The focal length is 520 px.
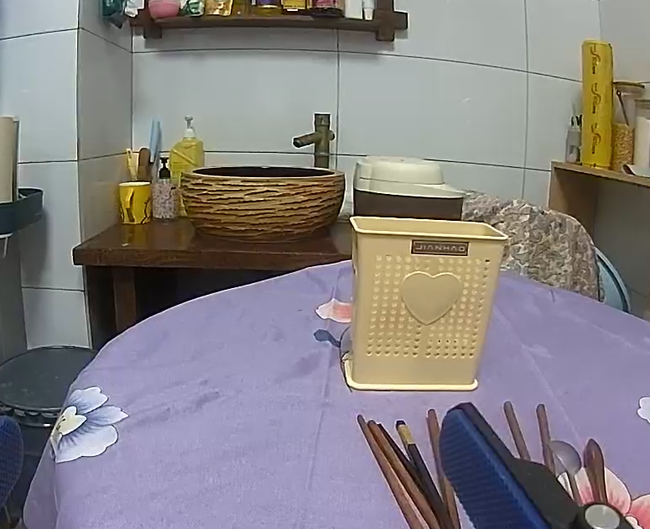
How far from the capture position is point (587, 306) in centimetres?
73.1

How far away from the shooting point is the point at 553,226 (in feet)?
3.505

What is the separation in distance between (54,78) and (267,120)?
620mm

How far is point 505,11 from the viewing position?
1384 millimetres

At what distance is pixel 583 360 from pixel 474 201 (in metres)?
0.712

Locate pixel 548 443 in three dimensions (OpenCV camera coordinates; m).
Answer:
(0.198, 0.151, 0.397)

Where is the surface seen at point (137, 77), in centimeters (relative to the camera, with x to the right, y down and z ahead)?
(-52.8, -54.6, 135.0)

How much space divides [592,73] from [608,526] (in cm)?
149.8

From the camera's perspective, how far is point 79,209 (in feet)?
3.400

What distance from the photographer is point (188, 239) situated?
3.622 ft

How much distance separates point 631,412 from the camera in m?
0.443

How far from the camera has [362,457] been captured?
380 millimetres

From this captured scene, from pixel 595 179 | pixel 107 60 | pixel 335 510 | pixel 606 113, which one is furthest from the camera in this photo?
pixel 595 179

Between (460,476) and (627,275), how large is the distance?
1.531m

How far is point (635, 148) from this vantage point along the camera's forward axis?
1205 millimetres

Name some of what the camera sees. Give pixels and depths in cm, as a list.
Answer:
- cream perforated utensil holder [421, 312]: 46.7 cm
- woven basin [264, 201]: 103.7 cm

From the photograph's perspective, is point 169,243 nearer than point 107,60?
Yes

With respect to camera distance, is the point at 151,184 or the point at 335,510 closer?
the point at 335,510
